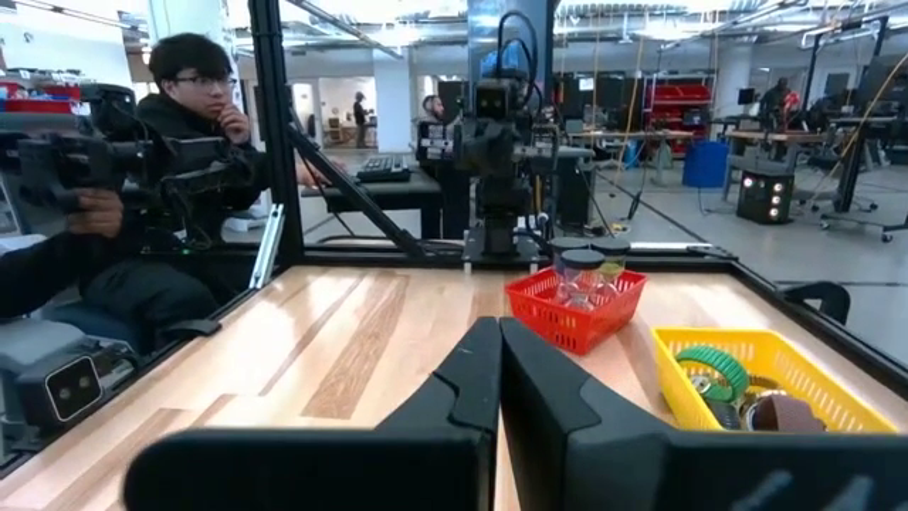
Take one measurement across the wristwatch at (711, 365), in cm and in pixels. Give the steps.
True span ≈ 5.6 cm
Opposite edges: (697, 346), (735, 399)
Span in pixels = √((735 − 697)² + (399 − 346)²) = 65 px
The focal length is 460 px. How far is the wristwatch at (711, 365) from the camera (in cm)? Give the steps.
Distance = focal length × true span / span in pixels = 460 × 5.6 / 65 = 39.6 cm
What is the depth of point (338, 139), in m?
4.679
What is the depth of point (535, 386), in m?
0.072
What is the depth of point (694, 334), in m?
0.425
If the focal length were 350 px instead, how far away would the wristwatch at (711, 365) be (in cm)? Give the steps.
Distance = focal length × true span / span in pixels = 350 × 5.6 / 65 = 30.2 cm
